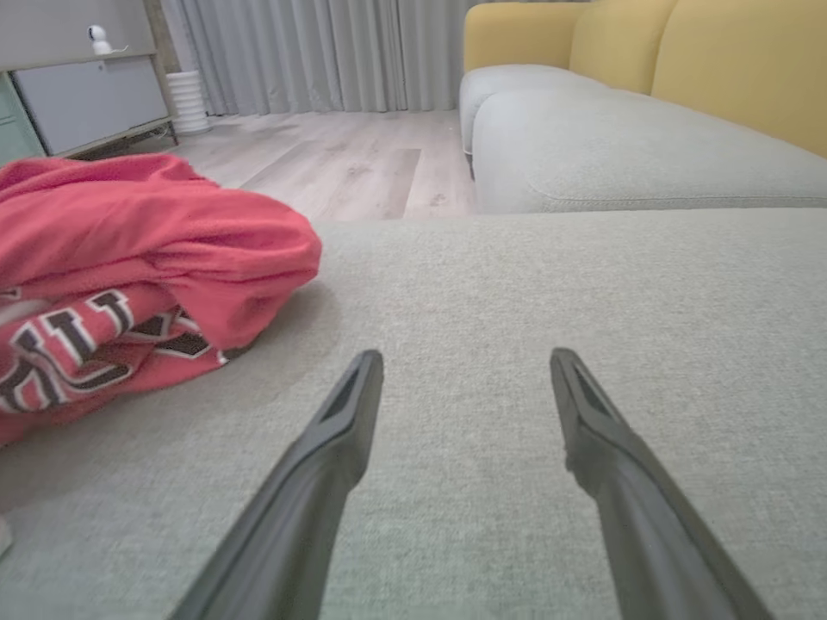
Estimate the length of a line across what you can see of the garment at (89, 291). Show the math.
Actual size: about 12.3 cm
Edge pixels: (31, 159), (134, 391)
Size in the image = sqrt((134 - 31)^2 + (391 - 159)^2) = 254 px
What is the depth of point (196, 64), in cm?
310.8
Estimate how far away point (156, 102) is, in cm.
226.1
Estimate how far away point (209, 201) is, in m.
0.200
